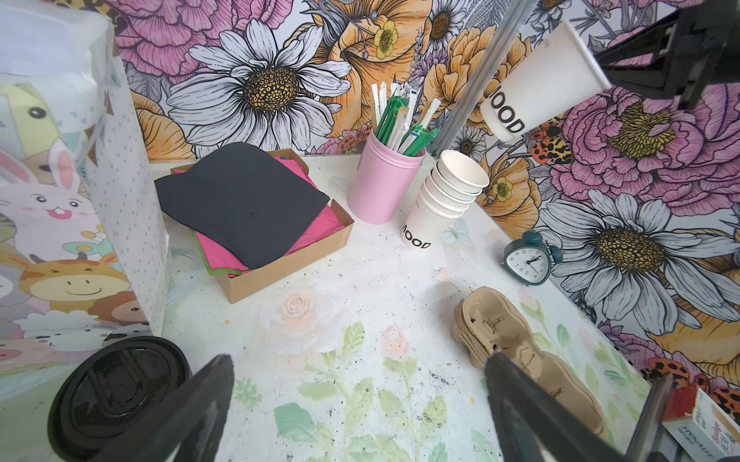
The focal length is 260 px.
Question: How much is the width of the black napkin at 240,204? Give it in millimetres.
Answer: Maybe 183 mm.

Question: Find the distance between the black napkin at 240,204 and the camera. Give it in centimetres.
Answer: Roughly 37.4 cm.

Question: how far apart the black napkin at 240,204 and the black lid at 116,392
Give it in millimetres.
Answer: I'd say 228 mm.

